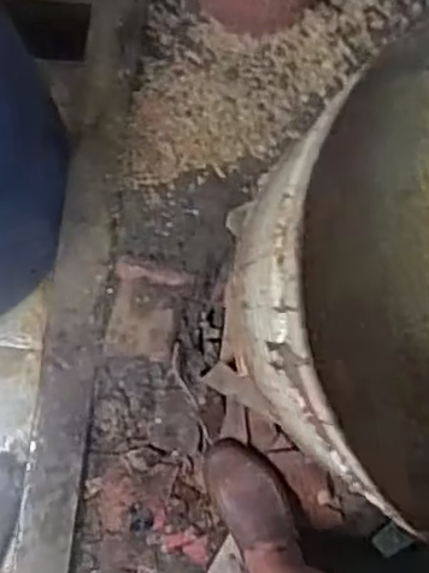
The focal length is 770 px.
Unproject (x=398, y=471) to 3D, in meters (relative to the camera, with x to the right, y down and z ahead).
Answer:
(0.223, 0.226, 0.965)

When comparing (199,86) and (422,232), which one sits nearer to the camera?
(422,232)

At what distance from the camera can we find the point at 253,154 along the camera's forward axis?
4.123 ft

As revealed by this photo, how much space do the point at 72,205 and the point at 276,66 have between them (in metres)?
0.404

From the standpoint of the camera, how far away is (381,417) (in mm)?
977

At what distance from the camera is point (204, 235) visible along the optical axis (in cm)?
122.9

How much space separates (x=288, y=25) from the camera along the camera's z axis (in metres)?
1.272

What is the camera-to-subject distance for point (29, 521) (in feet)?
4.039

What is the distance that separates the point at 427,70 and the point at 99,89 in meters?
0.542

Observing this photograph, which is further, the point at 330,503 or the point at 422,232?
the point at 330,503

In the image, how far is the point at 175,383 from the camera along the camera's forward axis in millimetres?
1244

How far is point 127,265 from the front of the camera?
1.238m

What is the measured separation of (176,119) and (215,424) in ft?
1.633

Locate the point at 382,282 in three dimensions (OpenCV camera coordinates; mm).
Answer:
(209, -6, 986)

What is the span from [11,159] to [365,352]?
52.9cm

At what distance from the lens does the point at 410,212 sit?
0.989 metres

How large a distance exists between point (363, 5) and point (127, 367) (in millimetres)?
718

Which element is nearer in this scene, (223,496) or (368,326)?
(368,326)

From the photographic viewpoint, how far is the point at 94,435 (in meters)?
1.237

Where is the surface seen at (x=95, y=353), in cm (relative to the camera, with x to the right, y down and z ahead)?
(-19.1, 10.7, 123.2)

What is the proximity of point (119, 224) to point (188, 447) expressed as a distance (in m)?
0.380
